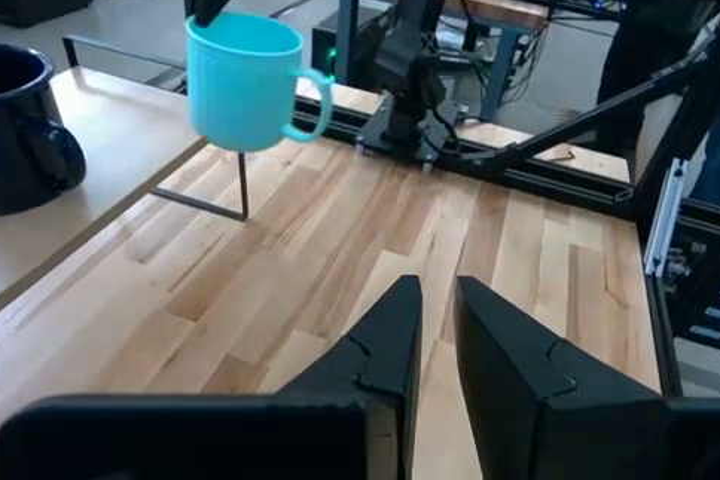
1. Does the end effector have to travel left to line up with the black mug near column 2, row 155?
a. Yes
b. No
a
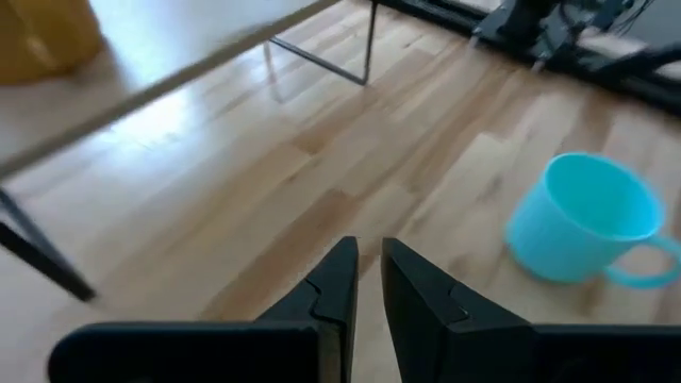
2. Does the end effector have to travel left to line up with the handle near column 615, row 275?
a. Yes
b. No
b
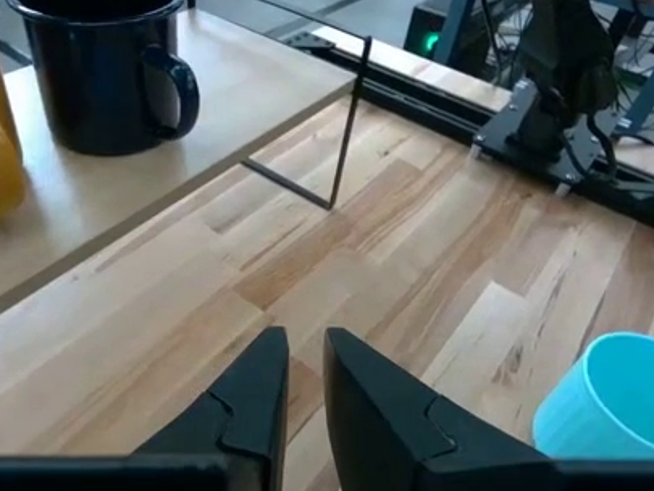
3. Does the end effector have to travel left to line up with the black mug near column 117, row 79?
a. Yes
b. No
a
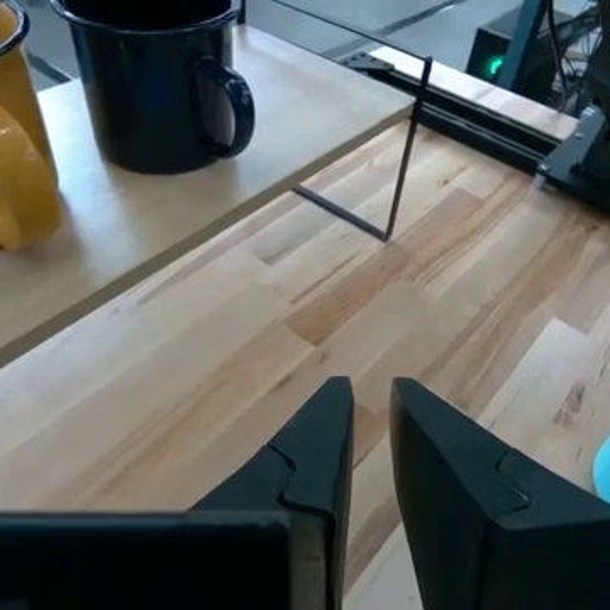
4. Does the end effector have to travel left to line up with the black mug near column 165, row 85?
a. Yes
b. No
a
